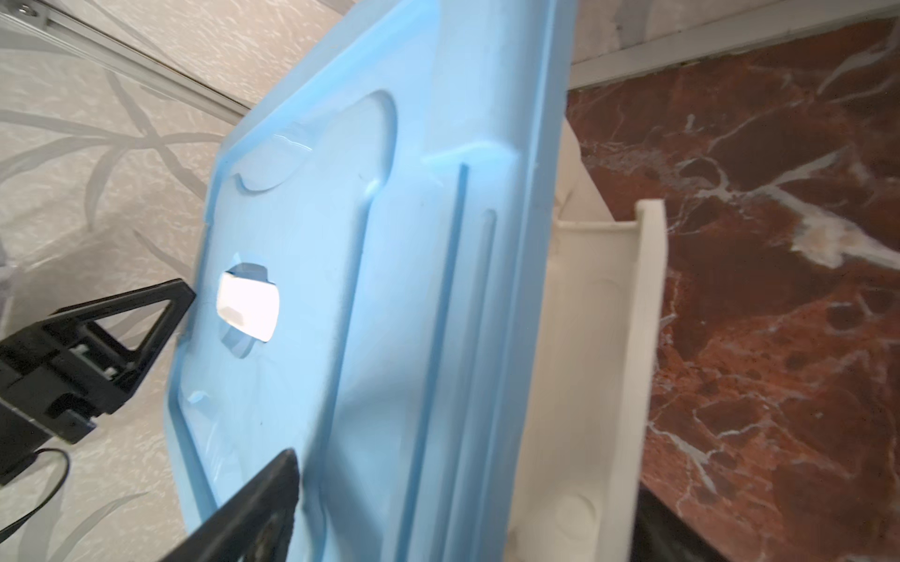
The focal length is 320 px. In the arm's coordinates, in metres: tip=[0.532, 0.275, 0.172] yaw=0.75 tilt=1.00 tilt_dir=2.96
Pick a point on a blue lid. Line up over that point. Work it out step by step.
Blue lid: pixel (379, 202)
Spot straight below the gripper: (434, 464)
Offset right in the image ≈ 0.000 m
Offset up in the image ≈ 0.071 m
Image right, in the arm's axes = (cos(yaw), sin(yaw)) = (cos(0.75), sin(0.75)) = (0.732, 0.682)
Image up, in the arm's axes = (-sin(yaw), cos(yaw)) = (-0.682, 0.732)
Move = offset right × image right + offset up × image up = 0.000 × (0.732, 0.682) + 0.071 × (-0.682, 0.732) = (-0.048, 0.052) m
New position = tip + move = (0.532, 0.275) + (-0.048, 0.052) = (0.484, 0.327) m
Distance to move = √((-0.048)² + 0.052²) = 0.071 m
Already lined up (within 0.02 m)? 0.071 ≥ 0.02, so no
